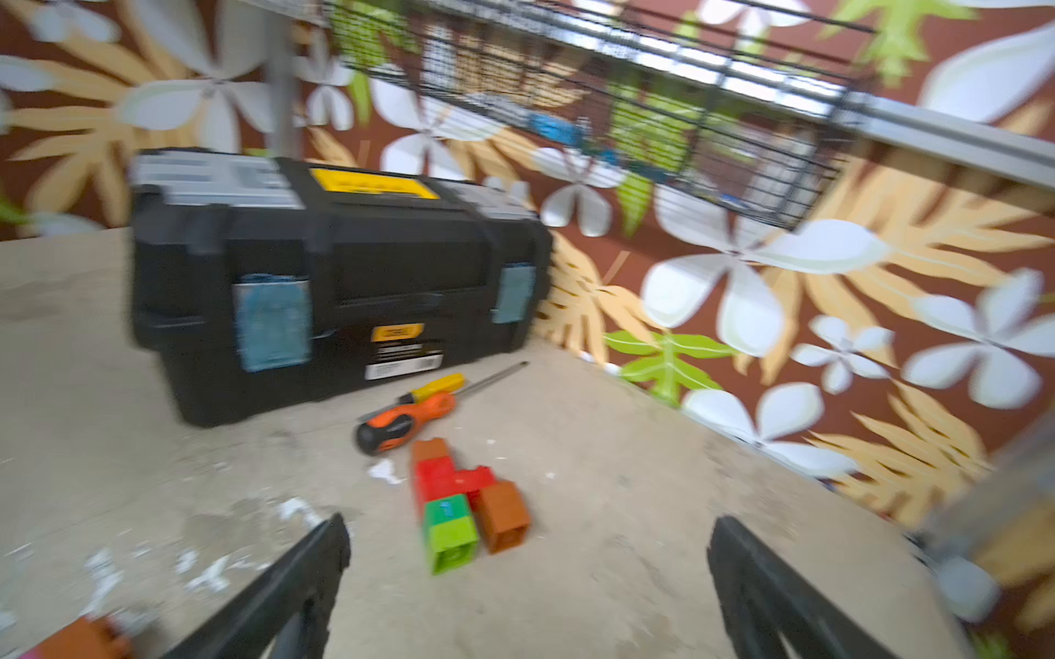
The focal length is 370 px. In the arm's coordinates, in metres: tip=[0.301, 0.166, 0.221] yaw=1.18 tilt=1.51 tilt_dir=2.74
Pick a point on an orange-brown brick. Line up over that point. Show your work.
Orange-brown brick: pixel (503, 511)
Going straight down, the gripper lands: below the image
Offset right in the image ≈ 0.028 m
Offset up in the image ≈ 0.135 m
Image right, in the arm's axes = (cos(yaw), sin(yaw)) = (cos(1.18), sin(1.18)) = (0.381, 0.925)
Image up, in the arm's axes = (-sin(yaw), cos(yaw)) = (-0.925, 0.381)
Move = offset right × image right + offset up × image up = 0.028 × (0.381, 0.925) + 0.135 × (-0.925, 0.381) = (-0.114, 0.077) m
Goal = tip + move = (0.301, 0.166) + (-0.114, 0.077) = (0.187, 0.243) m
Distance to move = √((-0.114)² + 0.077²) = 0.138 m
Lined up before the move (within 0.02 m)? 0.138 ≥ 0.02, so no
